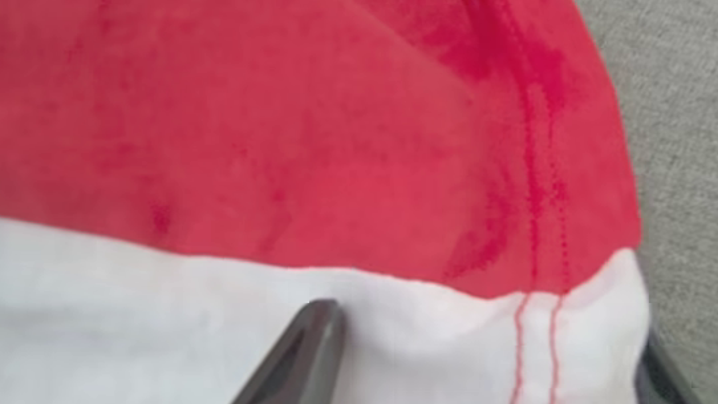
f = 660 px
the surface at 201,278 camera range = 11 centimetres
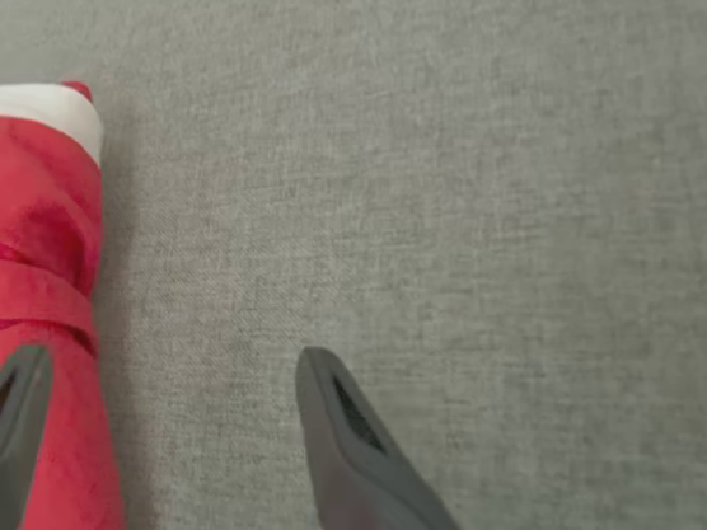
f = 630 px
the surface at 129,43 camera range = 20 centimetres
